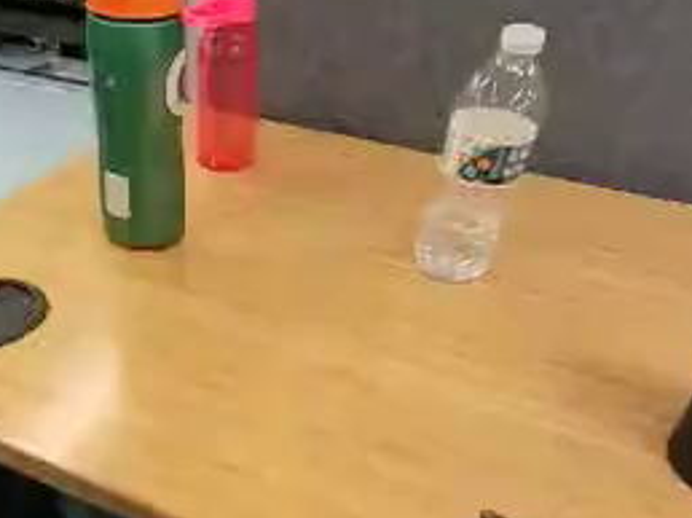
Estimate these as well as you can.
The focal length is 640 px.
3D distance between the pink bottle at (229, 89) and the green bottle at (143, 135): 19.7 centimetres.
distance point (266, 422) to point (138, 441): 8.5 centimetres.
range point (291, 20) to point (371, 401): 56.3 centimetres.
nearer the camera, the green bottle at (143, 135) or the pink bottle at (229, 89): The green bottle.
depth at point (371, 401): 44.1 centimetres.
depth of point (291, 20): 84.2 centimetres.
